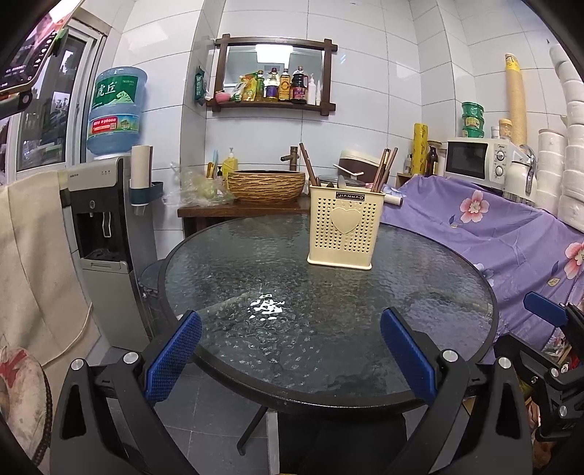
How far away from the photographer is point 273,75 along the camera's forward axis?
1035 millimetres

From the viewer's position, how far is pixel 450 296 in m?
0.341

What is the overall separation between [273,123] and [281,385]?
1.351 m

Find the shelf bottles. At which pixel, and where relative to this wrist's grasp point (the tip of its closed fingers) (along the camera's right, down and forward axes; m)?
[284, 87], offset (-0.041, -0.947, 0.930)

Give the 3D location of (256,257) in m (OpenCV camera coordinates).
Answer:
(-0.076, 0.024, 0.477)

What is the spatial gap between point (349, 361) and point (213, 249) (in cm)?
39.5

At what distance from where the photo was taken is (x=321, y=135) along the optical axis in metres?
1.267

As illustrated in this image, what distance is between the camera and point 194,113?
93.6 cm

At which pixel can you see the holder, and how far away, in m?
[345, 228], 0.413 m

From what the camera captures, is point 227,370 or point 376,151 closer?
point 227,370

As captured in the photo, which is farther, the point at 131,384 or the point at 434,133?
the point at 434,133

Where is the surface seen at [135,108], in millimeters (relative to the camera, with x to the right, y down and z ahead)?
(-654, -575, 630)

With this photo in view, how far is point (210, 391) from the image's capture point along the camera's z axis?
30.86 inches

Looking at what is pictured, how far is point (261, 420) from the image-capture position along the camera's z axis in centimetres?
68.4

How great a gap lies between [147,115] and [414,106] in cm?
168.3

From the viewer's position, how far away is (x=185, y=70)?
2.312 ft

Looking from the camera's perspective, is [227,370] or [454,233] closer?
[227,370]

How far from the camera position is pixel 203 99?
2.914 ft

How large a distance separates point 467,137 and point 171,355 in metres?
1.347
